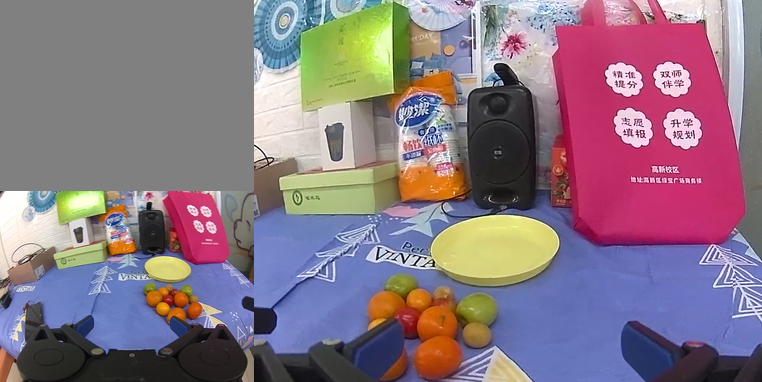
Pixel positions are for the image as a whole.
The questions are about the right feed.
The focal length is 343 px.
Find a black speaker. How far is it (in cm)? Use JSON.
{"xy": [501, 146], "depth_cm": 60.3}
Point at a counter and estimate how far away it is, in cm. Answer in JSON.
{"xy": [622, 312], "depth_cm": 36.3}
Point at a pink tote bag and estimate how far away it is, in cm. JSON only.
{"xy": [649, 127], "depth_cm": 51.6}
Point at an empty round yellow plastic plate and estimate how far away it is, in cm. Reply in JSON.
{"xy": [496, 249], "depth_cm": 50.7}
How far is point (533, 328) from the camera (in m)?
0.345
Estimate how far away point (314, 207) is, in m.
0.675
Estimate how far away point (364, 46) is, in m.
0.596
